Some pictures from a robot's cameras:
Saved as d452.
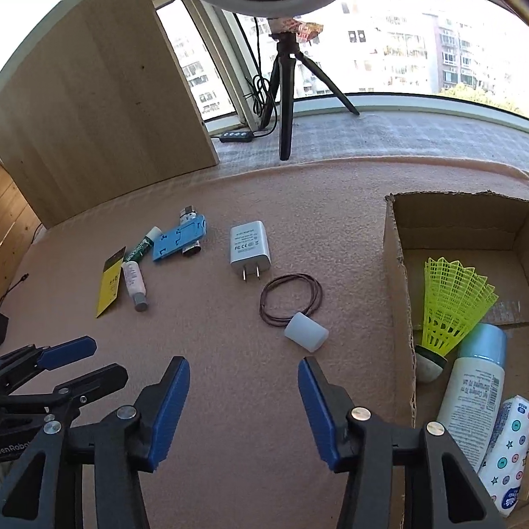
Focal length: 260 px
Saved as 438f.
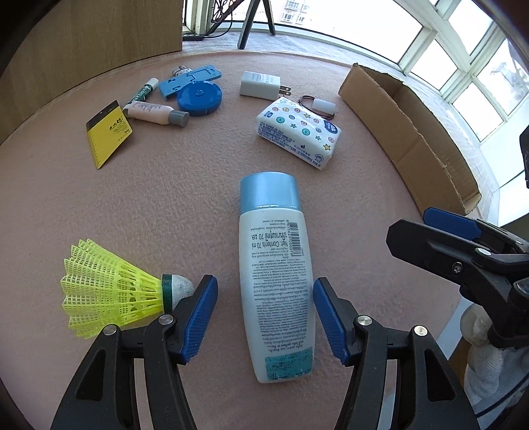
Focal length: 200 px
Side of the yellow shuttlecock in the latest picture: left.
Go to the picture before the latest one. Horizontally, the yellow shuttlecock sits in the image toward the right.
